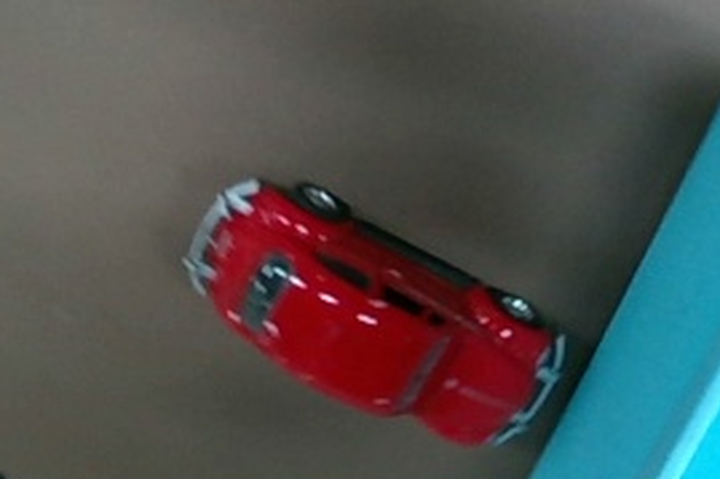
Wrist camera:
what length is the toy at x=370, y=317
Lengthwise, the toy at x=370, y=317 comes in at around 11.6 cm.

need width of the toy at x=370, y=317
The toy at x=370, y=317 measures 5.1 cm across.

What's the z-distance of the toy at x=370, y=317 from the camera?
Along the camera's viewing axis, the toy at x=370, y=317 is 29.1 cm out.

